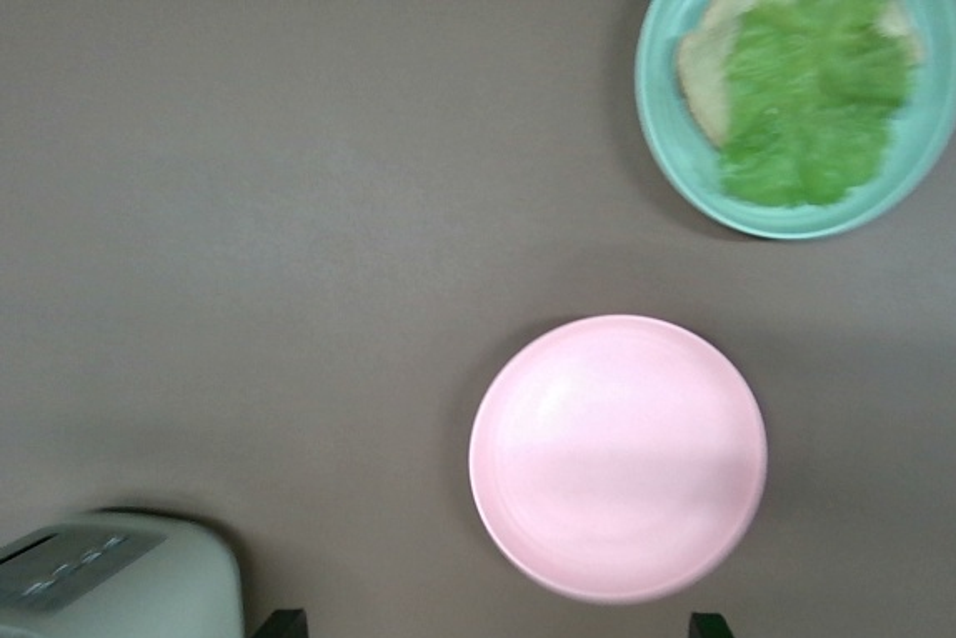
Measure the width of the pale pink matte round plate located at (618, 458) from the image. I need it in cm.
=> I'd put it at 20.2 cm.
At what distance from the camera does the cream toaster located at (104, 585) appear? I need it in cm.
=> Somewhere near 36.4 cm.
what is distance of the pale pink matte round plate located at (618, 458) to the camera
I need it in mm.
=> Roughly 457 mm.
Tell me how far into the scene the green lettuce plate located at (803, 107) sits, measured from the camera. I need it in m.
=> Close to 0.387 m.
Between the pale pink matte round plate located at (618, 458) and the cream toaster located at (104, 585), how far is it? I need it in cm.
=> About 32.4 cm apart.
